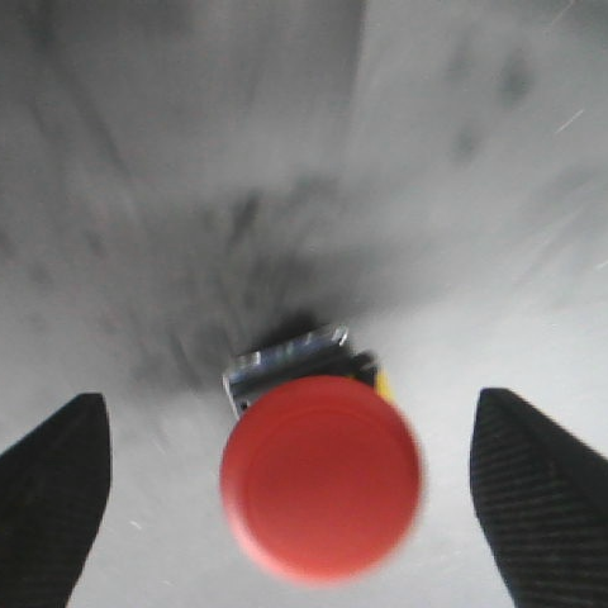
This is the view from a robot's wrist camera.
The side-to-side move that centers the gripper on the red button seen at (322,469) is 0.4 centimeters to the right.
